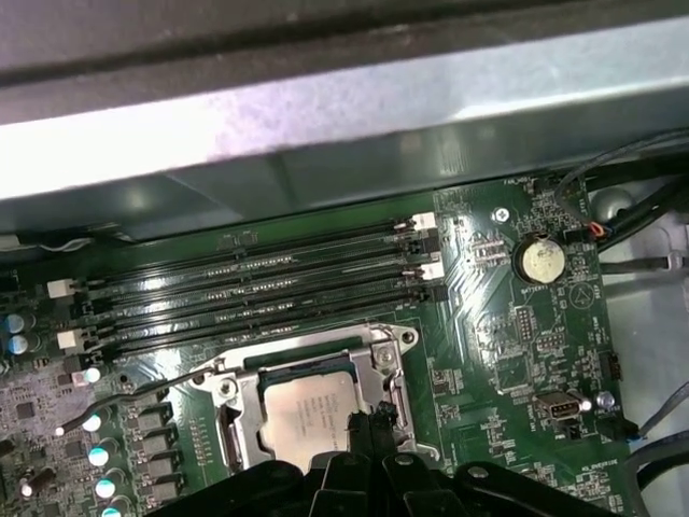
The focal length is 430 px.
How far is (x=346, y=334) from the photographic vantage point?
19.1cm

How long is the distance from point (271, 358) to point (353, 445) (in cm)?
7.3

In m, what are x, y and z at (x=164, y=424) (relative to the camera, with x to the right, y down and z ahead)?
(-0.077, 0.069, 0.183)

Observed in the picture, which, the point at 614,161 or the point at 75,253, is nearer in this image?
the point at 75,253

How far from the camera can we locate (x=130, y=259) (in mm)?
185

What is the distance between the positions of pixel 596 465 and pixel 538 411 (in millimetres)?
40

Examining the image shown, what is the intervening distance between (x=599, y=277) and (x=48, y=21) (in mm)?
223

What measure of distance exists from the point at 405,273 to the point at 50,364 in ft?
0.528

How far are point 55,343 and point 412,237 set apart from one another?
162 millimetres

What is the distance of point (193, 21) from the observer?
0.126ft

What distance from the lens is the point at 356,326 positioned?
191mm

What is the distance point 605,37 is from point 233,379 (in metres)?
0.176

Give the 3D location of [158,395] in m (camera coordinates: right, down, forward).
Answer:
(-0.080, 0.057, 0.184)

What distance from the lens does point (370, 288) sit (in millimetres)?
191

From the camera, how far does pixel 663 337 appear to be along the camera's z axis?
8.60 inches

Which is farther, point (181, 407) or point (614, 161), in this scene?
point (614, 161)

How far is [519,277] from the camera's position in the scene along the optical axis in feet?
0.650

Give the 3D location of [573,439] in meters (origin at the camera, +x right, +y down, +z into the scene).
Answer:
(0.110, 0.084, 0.202)

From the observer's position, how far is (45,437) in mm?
185

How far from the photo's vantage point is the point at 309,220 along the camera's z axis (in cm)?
19.0
